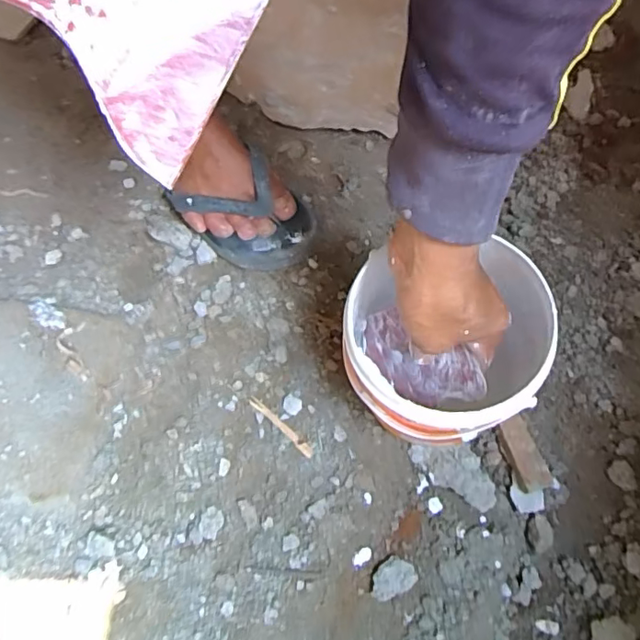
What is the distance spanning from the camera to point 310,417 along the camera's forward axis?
0.54 meters

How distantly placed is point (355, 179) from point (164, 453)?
375 millimetres

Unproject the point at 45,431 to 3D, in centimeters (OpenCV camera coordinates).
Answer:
(-26.8, 10.9, 52.5)

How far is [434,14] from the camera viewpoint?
0.770 feet

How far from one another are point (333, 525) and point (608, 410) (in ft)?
0.97

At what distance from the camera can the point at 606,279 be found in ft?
1.89

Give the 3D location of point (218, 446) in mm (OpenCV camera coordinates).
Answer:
(-101, 126, 535)

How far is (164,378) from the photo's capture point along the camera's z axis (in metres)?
0.56

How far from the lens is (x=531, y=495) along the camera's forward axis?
0.50m

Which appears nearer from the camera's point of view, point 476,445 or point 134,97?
point 134,97

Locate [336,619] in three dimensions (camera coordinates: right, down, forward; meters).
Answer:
(0.014, 0.266, 0.478)

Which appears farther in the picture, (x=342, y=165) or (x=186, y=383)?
(x=342, y=165)

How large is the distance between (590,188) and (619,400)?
24.4 centimetres

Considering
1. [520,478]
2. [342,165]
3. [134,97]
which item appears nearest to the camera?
[134,97]

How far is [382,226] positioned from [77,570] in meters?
0.47

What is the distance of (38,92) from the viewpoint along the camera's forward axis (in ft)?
2.38

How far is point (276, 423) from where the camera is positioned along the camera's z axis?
1.749 feet

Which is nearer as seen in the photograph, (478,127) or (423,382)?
(478,127)

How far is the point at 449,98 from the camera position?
0.26m

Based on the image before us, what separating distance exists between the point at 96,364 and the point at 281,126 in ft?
1.18

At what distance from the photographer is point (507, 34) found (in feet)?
0.73

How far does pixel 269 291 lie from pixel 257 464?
0.610 ft

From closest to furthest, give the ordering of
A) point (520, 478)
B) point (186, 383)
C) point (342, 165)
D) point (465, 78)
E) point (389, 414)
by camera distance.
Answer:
point (465, 78)
point (389, 414)
point (520, 478)
point (186, 383)
point (342, 165)
